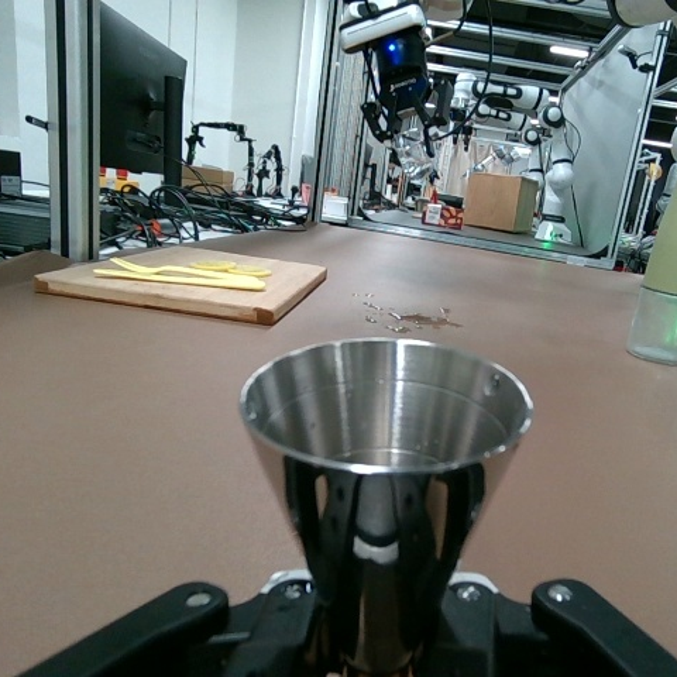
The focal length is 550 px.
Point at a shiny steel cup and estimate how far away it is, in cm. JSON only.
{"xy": [385, 437], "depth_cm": 12.1}
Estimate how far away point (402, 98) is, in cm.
74.9
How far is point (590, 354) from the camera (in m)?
0.64
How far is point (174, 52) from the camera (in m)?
1.43
